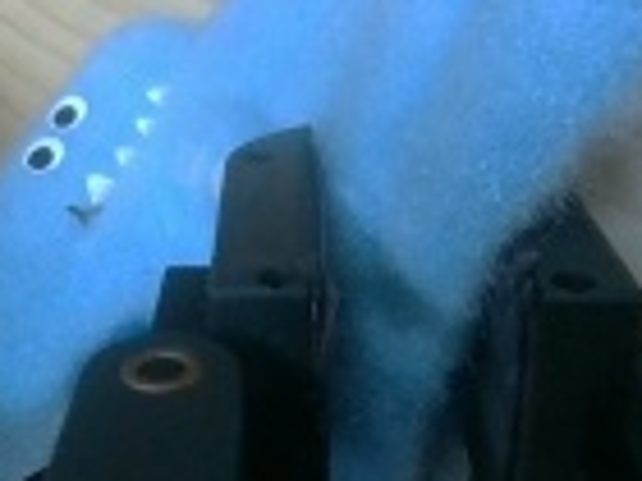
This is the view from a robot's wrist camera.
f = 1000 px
camera to point (222, 382) longer than camera to point (401, 217)? Write 1 for yes and 0 for no.
0

What's the distance to point (630, 428) from the camera position?
2.8 in

Measure the straight-line distance from point (272, 382) to point (401, 217).
0.9 in

